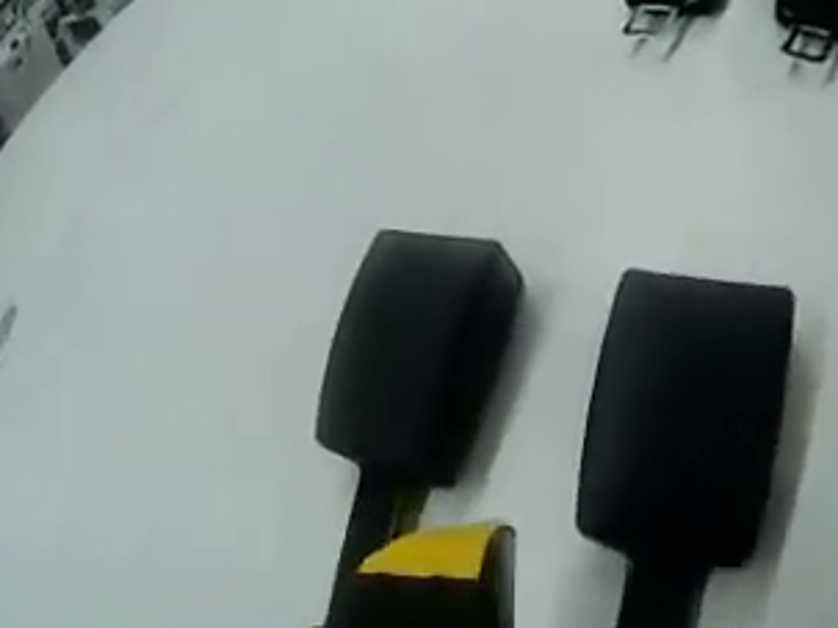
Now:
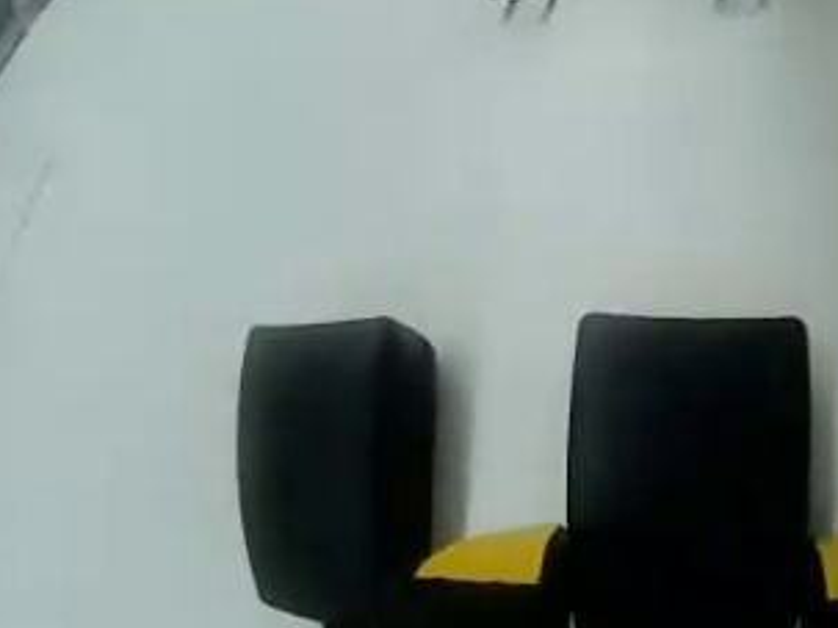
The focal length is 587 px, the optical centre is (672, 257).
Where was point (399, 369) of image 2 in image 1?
[493, 283]
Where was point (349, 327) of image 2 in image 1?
[465, 243]
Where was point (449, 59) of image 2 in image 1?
[579, 75]
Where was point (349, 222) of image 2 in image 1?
[473, 181]
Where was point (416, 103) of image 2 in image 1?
[546, 103]
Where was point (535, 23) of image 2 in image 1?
[655, 62]
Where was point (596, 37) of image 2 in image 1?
[702, 81]
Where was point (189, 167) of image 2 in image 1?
[334, 111]
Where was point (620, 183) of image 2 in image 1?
[700, 194]
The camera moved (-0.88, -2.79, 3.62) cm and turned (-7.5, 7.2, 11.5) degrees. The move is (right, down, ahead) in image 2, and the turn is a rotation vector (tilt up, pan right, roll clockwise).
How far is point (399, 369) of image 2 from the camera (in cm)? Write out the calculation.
In image 1: (493, 283)
Lens distortion: too large to triangulate
Depth by eye ≈ 12.5 cm
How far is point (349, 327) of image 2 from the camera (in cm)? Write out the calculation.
In image 1: (465, 243)
Lens distortion: too large to triangulate
Depth by eye ≈ 12.6 cm
